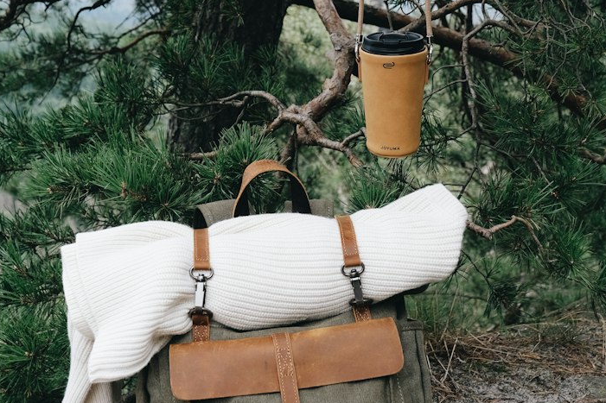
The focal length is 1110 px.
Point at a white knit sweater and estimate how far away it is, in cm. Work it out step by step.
Position in the image: (241, 285)
Edge pixels: (71, 324), (463, 219)
Apparent size = √((463 − 71)² + (324 − 219)²) = 406 px
Physical size ≈ 47.8 cm
Depth = focal length × physical size / apparent size = 1110 × 47.8 / 406 = 130.7 cm
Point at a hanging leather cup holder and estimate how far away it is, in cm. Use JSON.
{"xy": [389, 48], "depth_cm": 136.2}
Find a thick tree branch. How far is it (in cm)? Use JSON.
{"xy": [322, 8], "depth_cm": 168.7}
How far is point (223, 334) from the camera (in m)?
1.300
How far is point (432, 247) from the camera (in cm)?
133.1
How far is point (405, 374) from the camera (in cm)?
131.8
